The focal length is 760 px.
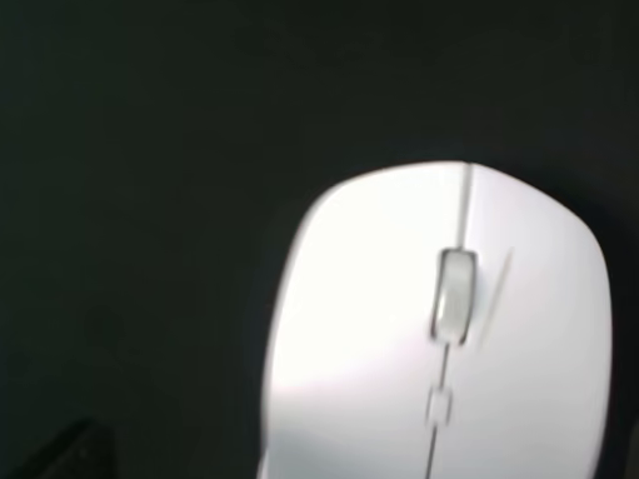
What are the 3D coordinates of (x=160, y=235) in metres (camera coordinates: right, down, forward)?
(-0.032, -0.001, 0.155)

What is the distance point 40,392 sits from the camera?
6.36 inches

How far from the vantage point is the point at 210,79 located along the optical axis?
0.148 meters

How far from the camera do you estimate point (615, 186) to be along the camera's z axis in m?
0.152

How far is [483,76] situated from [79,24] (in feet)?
0.254

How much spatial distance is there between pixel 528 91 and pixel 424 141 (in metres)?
0.022

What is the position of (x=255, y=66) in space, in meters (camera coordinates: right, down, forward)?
(-0.012, -0.033, 0.148)

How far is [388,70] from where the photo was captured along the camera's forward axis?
147 mm

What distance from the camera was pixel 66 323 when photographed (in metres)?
0.158

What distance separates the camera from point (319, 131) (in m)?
0.150

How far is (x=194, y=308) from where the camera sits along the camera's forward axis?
158mm

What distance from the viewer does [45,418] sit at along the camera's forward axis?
16.3cm

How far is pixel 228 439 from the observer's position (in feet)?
0.535

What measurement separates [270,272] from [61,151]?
47 mm

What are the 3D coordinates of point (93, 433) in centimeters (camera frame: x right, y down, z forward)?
(-3.3, 2.8, 11.2)

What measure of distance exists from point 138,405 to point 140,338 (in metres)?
0.015

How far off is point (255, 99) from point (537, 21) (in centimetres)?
5.6

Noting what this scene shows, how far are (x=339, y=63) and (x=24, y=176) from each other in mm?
65
